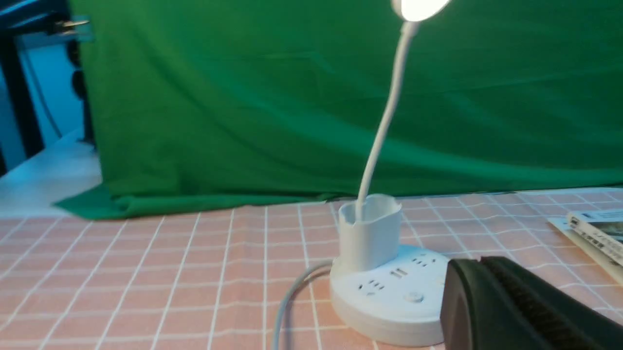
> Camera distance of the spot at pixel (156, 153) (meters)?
0.641 m
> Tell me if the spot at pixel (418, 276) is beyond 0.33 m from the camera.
yes
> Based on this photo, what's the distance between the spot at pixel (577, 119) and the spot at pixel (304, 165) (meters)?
0.413 m
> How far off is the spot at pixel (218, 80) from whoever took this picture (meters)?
0.608 m
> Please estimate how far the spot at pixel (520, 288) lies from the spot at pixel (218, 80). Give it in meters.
0.563 m
